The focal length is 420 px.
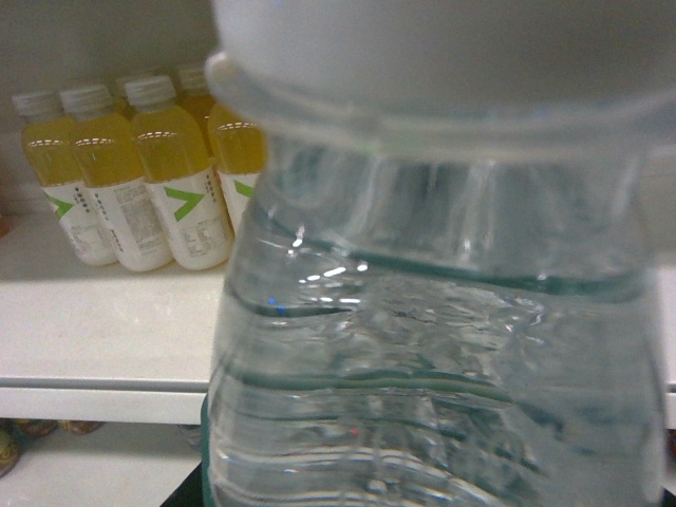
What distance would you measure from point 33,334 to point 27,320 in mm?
32

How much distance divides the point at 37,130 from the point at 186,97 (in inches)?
5.80

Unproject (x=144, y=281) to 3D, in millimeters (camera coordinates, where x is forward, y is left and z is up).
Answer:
(434, 208, -19)

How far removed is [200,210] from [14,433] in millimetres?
527

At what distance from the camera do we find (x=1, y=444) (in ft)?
1.99

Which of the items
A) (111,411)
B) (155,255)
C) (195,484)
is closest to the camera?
(195,484)

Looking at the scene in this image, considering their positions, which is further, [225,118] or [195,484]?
[225,118]

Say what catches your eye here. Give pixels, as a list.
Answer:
- water bottle (433, 316)

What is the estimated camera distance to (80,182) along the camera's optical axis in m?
0.42

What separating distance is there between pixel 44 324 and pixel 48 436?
390mm

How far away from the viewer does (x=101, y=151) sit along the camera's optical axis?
1.259 feet

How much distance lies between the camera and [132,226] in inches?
16.37

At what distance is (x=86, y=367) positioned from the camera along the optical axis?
13.24 inches

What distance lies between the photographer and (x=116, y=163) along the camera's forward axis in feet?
1.27

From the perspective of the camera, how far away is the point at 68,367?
339 millimetres

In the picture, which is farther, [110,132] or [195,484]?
[110,132]

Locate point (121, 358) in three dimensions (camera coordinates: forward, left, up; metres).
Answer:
(0.340, 0.181, -0.077)

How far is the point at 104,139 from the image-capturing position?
0.38 m
